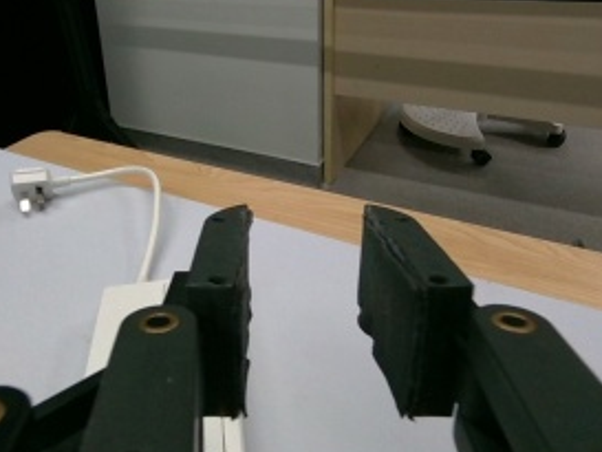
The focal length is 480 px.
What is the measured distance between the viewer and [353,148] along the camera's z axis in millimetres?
1800

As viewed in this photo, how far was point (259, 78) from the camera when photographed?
1.538m

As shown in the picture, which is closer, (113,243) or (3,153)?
(113,243)

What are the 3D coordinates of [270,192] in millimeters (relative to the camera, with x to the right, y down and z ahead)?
(-33, -35, 499)

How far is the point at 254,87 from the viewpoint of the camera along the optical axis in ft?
5.122

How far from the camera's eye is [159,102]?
1761 mm

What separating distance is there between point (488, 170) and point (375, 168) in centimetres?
38.3

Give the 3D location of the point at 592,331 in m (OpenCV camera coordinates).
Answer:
(0.182, 0.066, 0.316)

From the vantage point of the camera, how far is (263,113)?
1602 millimetres

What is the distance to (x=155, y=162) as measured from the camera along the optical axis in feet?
1.841

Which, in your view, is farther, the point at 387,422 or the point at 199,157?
the point at 199,157

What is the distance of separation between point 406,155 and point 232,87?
69.2 cm

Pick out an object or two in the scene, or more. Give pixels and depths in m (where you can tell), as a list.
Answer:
- strip (131,325)
- plug (34,190): 0.438 m

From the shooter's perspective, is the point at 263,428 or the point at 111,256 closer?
the point at 263,428

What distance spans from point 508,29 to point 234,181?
100.5 centimetres

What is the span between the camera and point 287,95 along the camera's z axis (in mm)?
1527

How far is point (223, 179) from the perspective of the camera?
0.525 m

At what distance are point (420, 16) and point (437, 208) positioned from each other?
0.569 meters
